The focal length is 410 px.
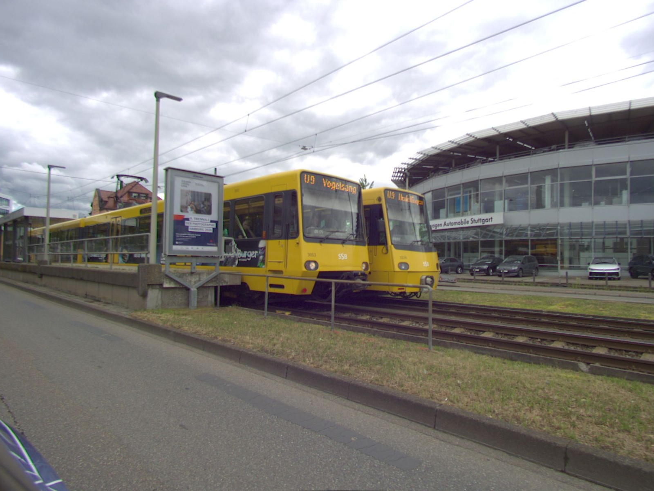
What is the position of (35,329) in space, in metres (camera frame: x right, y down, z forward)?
(-5.75, 1.60, 8.32)

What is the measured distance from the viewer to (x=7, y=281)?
2164 centimetres

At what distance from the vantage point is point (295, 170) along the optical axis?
10.1 meters

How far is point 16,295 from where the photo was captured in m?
15.5

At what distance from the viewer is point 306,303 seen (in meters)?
12.3

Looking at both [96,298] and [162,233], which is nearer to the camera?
[162,233]

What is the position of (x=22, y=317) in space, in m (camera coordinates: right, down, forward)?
(-7.28, 1.66, 10.07)

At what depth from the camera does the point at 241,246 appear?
11.3 meters

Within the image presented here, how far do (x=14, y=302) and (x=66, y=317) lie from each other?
5.05 meters

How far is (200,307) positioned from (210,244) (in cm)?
151

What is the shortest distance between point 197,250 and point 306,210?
10.7 feet

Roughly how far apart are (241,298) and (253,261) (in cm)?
179

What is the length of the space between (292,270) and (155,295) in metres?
3.15

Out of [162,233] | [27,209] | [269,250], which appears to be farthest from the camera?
[27,209]

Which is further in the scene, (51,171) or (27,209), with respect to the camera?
(27,209)

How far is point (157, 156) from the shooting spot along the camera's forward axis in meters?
9.75

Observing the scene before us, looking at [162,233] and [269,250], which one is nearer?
[162,233]

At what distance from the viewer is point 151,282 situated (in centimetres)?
938

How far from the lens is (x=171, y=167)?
9718 mm

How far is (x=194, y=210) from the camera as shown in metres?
9.95

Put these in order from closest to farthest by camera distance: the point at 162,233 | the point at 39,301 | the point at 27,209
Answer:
the point at 162,233
the point at 39,301
the point at 27,209

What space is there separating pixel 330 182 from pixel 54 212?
17.7 meters

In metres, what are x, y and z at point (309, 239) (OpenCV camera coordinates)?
(-0.42, -0.15, 9.96)
